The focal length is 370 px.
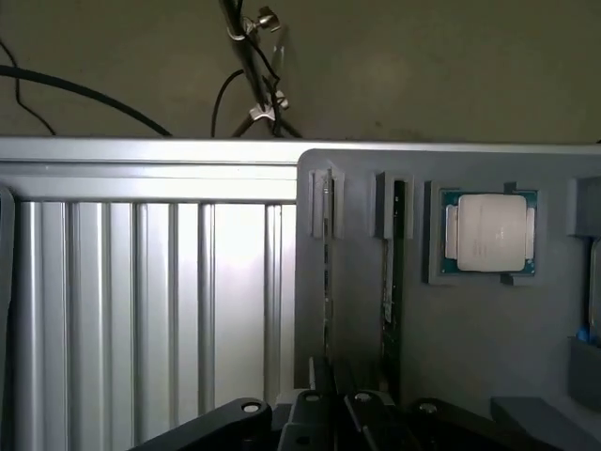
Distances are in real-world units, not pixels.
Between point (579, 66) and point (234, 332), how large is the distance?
1327 millimetres

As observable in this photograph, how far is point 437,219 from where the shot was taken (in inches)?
8.10

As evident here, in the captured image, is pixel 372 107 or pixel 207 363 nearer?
pixel 207 363

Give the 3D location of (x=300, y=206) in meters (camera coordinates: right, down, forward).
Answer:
(0.001, -0.014, 0.214)

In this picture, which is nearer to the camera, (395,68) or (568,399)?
(568,399)

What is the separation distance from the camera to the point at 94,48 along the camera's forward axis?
105.1 cm

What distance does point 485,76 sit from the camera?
1070 millimetres

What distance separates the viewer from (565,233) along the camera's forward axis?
21.4cm

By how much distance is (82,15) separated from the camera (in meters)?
1.05

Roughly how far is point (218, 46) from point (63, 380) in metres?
1.04

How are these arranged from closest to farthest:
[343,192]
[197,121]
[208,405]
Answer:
[343,192]
[208,405]
[197,121]

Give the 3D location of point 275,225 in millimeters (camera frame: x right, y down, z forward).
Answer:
(-15, -3, 223)

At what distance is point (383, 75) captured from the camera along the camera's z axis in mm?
1063

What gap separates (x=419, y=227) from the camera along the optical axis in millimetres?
212

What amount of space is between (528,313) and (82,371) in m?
0.27

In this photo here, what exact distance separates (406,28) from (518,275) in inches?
42.01

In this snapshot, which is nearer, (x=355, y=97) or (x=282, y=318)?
(x=282, y=318)

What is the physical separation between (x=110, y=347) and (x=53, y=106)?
43.47 inches

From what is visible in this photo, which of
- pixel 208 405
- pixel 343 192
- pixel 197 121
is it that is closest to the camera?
pixel 343 192

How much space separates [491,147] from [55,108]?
120.2 cm

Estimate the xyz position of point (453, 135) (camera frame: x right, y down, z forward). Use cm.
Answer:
(44.6, -27.4, 107.1)

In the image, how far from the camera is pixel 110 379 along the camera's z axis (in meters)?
0.22

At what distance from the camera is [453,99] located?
106.9 centimetres
